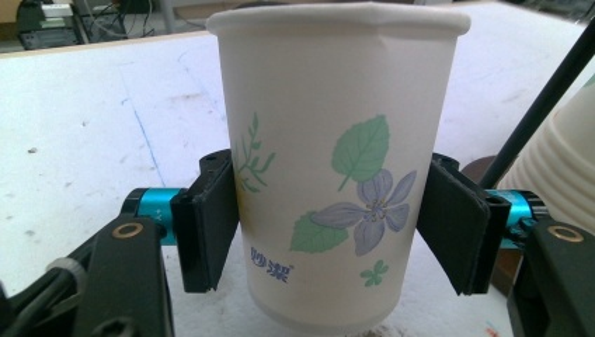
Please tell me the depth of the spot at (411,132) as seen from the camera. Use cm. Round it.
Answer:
approximately 7 cm
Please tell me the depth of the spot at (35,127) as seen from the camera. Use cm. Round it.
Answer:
approximately 20 cm
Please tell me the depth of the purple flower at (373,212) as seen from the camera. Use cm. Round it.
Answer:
approximately 7 cm
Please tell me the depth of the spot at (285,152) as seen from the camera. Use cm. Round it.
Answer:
approximately 7 cm
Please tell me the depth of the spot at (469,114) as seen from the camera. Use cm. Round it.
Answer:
approximately 25 cm
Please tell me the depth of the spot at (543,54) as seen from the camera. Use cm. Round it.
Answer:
approximately 37 cm
